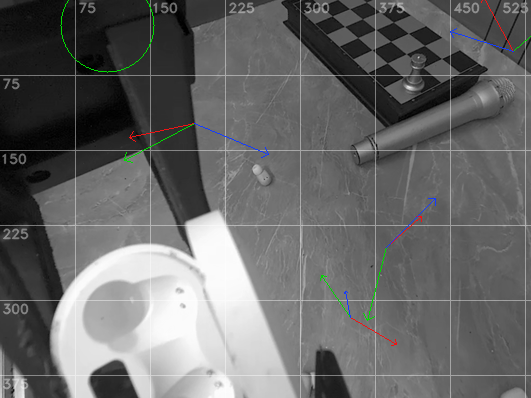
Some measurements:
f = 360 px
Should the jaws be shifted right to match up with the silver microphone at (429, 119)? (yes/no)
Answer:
Yes.
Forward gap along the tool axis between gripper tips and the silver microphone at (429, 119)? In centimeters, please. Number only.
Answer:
37.0
